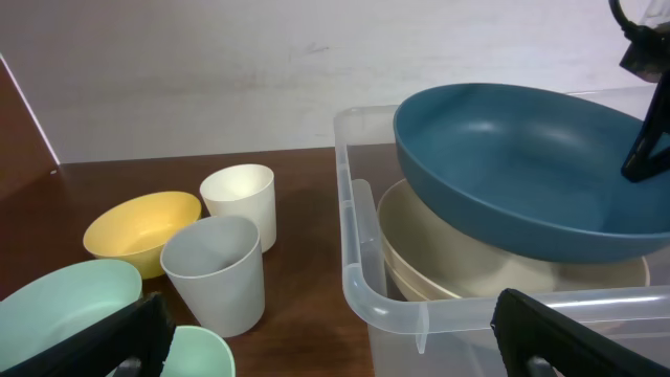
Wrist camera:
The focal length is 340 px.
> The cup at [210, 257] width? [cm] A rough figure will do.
around 7cm
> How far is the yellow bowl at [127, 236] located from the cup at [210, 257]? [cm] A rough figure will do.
around 17cm
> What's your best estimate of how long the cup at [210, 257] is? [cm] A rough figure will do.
around 10cm
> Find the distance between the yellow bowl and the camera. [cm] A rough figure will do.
around 40cm
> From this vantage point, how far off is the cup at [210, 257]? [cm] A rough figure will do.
around 30cm
